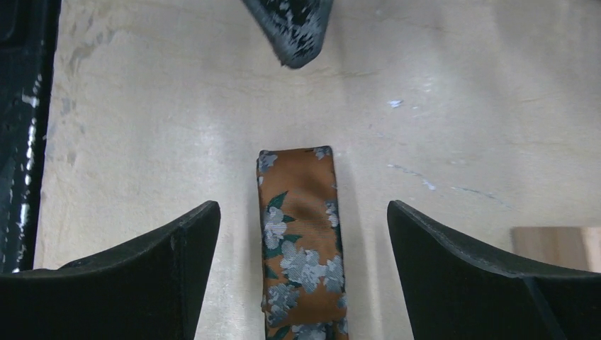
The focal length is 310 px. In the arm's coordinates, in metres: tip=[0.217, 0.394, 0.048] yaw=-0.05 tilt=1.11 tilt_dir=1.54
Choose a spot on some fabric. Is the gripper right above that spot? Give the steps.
Fabric: pixel (303, 304)
Going straight down, the gripper lands at: (302, 206)
Offset right in the picture ≈ 0.001 m
Offset up in the picture ≈ -0.044 m
Picture right, in the arm's axes = (cos(yaw), sin(yaw)) = (cos(-0.05), sin(-0.05)) = (0.999, -0.050)
Picture up, in the arm's axes = (-sin(yaw), cos(yaw)) = (0.050, 0.999)
Move = offset right * picture right + offset up * picture up = 0.001 * (0.999, -0.050) + (-0.044) * (0.050, 0.999) = (-0.001, -0.044) m
Goal = tip + move = (0.217, 0.394) + (-0.001, -0.044) = (0.216, 0.350) m
Distance to move = sqrt((-0.001)^2 + (-0.044)^2) = 0.044 m
Lined up (within 0.02 m)? 0.044 >= 0.02, so no
